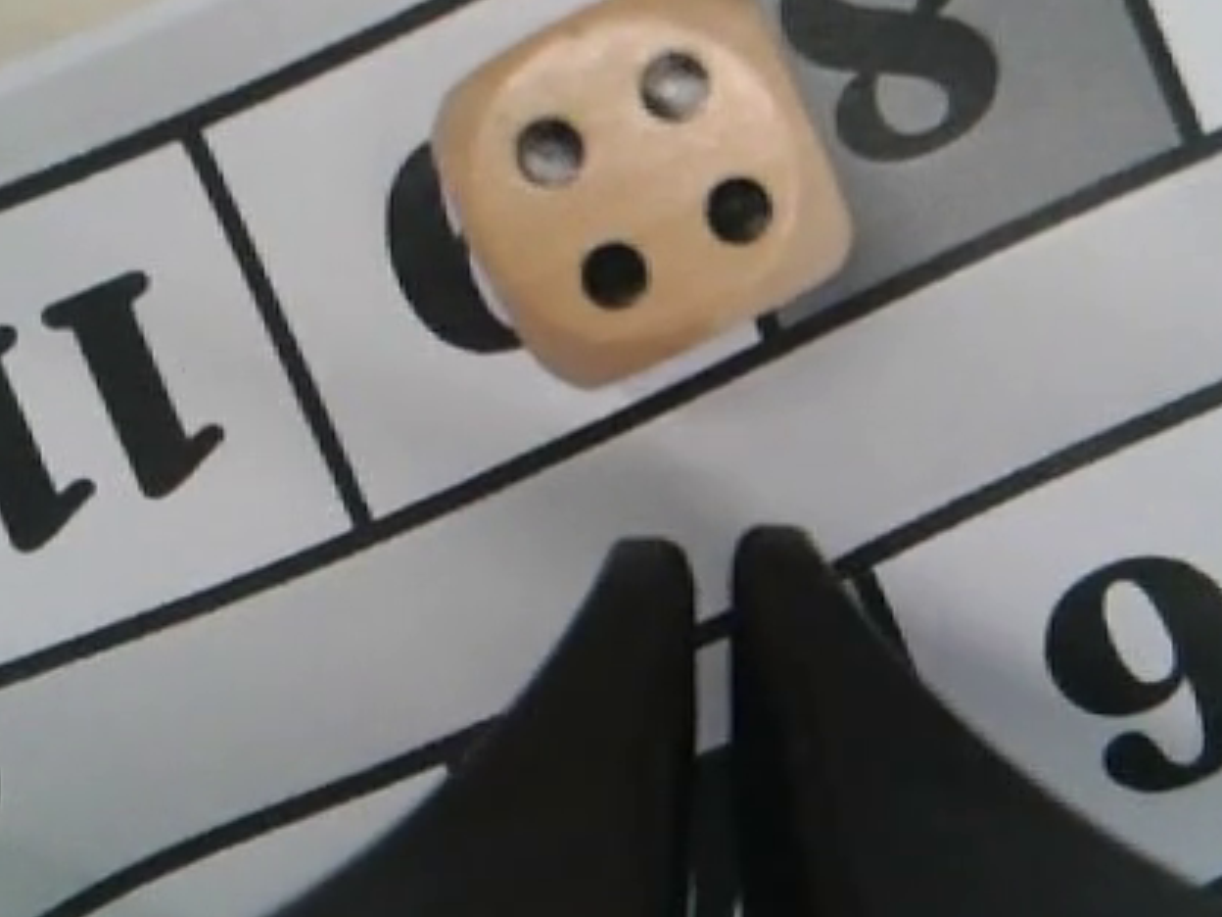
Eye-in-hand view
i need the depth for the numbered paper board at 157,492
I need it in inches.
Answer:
5.9 inches.
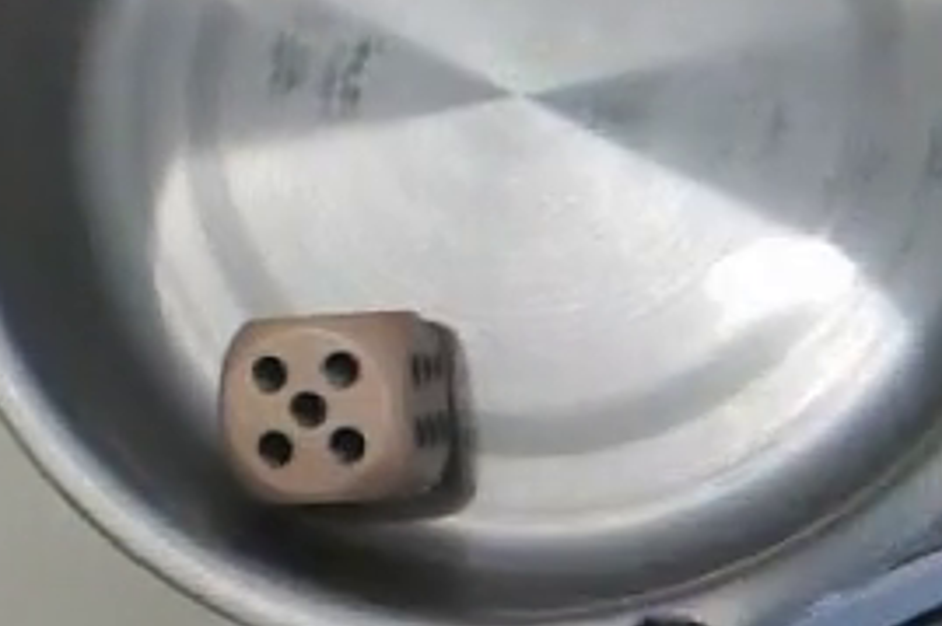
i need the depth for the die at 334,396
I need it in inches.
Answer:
10.1 inches.
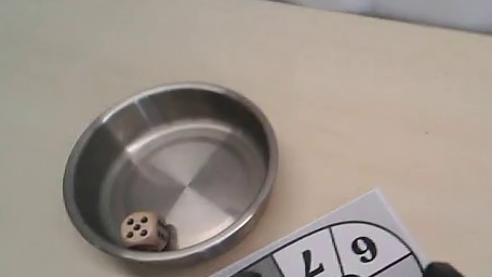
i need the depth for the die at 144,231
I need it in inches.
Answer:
17.1 inches.
